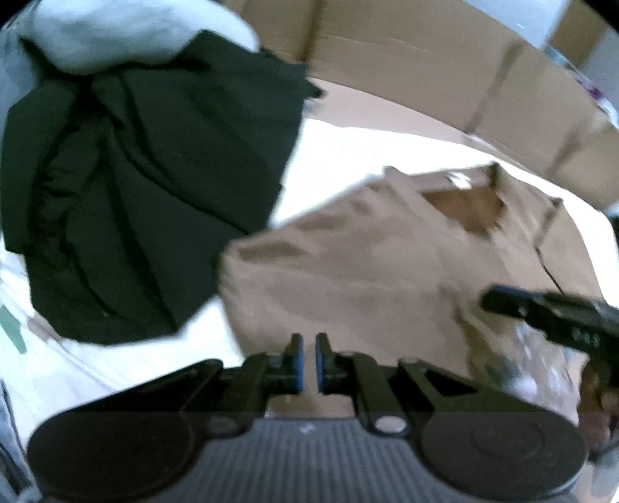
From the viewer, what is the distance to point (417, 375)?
0.257 feet

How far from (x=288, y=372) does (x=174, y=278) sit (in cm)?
11.2

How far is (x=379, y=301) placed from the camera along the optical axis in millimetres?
206

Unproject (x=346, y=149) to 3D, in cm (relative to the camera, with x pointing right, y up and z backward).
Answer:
(3.8, 11.4, -27.4)

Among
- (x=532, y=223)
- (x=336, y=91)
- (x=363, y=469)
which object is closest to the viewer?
(x=363, y=469)

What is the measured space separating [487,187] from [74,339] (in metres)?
0.442

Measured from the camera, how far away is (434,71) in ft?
1.068

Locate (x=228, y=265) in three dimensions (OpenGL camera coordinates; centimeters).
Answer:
(-5.2, -0.1, -18.5)

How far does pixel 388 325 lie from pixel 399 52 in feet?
1.217

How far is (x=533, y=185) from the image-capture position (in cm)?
32.6

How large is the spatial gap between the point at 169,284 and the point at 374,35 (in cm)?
40.0

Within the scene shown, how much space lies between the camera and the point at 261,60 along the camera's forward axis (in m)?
0.181

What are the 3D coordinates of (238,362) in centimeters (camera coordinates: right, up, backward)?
(-4.5, -6.3, -17.5)

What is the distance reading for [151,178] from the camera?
0.535 ft

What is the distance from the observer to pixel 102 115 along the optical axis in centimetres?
15.1

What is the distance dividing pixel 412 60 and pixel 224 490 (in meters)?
0.467

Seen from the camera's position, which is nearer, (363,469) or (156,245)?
(363,469)

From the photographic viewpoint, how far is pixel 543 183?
367 mm

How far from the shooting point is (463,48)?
27.5 centimetres

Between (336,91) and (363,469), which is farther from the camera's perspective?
(336,91)

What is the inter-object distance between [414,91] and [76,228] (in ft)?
1.497

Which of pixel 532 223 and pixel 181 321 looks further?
pixel 532 223

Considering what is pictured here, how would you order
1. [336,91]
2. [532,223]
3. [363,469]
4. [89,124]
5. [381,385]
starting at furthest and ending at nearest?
[336,91], [532,223], [89,124], [381,385], [363,469]
